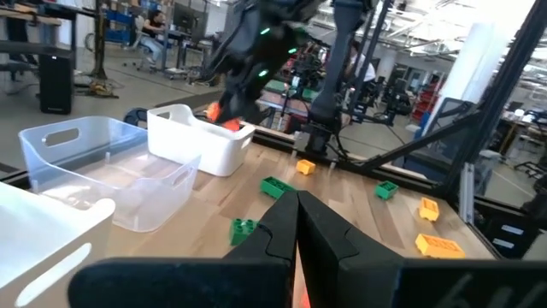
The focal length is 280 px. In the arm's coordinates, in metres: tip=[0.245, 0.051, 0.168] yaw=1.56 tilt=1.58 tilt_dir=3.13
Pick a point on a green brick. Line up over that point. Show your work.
Green brick: pixel (244, 226)
Where the gripper would land: below the picture
Gap right in the picture ≈ -0.014 m
Gap up in the picture ≈ 0.227 m
Picture right, in the arm's axes = (cos(yaw), sin(yaw)) = (cos(1.56), sin(1.56)) = (0.011, 1.000)
Picture up, in the arm's axes = (-sin(yaw), cos(yaw)) = (-1.000, 0.011)
Move = gap right × picture right + gap up × picture up = -0.014 × (0.011, 1.000) + 0.227 × (-1.000, 0.011) = (-0.227, -0.012) m
New position = tip + move = (0.245, 0.051) + (-0.227, -0.012) = (0.018, 0.039) m
Length of the move = √((-0.227)² + (-0.012)²) = 0.227 m
Lined up before the move (within 0.02 m)? 0.227 ≥ 0.02, so no
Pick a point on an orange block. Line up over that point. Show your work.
Orange block: pixel (436, 247)
Where the gripper would land: below the picture
Gap right in the picture ≈ 0.297 m
Gap up in the picture ≈ 0.273 m
Picture right, in the arm's axes = (cos(yaw), sin(yaw)) = (cos(1.56), sin(1.56)) = (0.011, 1.000)
Picture up, in the arm's axes = (-sin(yaw), cos(yaw)) = (-1.000, 0.011)
Move = gap right × picture right + gap up × picture up = 0.297 × (0.011, 1.000) + 0.273 × (-1.000, 0.011) = (-0.270, 0.300) m
New position = tip + move = (0.245, 0.051) + (-0.270, 0.300) = (-0.025, 0.351) m
Length of the move = √((-0.270)² + 0.300²) = 0.404 m
Lined up before the move (within 0.02 m)? 0.404 ≥ 0.02, so no
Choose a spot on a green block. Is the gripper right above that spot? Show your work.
Green block: pixel (274, 187)
Where the gripper would land: below the picture
Gap right in the picture ≈ 0.027 m
Gap up in the picture ≈ 0.357 m
Picture right, in the arm's axes = (cos(yaw), sin(yaw)) = (cos(1.56), sin(1.56)) = (0.011, 1.000)
Picture up, in the arm's axes = (-sin(yaw), cos(yaw)) = (-1.000, 0.011)
Move = gap right × picture right + gap up × picture up = 0.027 × (0.011, 1.000) + 0.357 × (-1.000, 0.011) = (-0.357, 0.031) m
New position = tip + move = (0.245, 0.051) + (-0.357, 0.031) = (-0.112, 0.082) m
Length of the move = √((-0.357)² + 0.031²) = 0.358 m
Lined up (within 0.02 m)? 0.358 ≥ 0.02, so no
